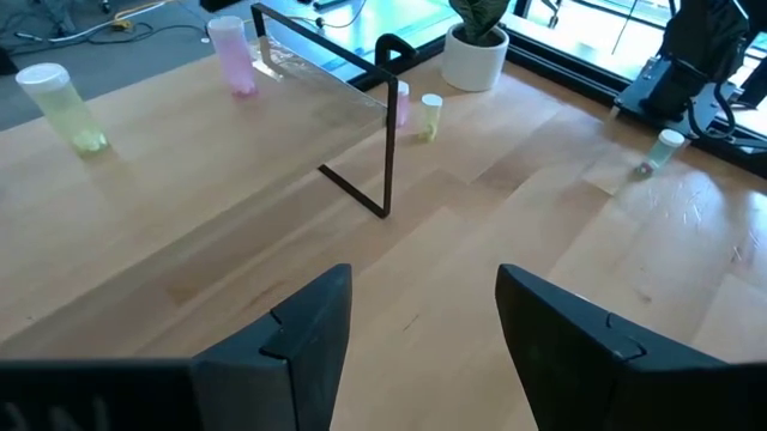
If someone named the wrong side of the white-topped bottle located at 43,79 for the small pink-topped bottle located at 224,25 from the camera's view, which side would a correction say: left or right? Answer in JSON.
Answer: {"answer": "right"}
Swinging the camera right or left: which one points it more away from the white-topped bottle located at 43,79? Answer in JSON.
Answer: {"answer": "right"}
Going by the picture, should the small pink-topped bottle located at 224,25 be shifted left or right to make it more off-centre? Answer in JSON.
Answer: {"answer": "left"}
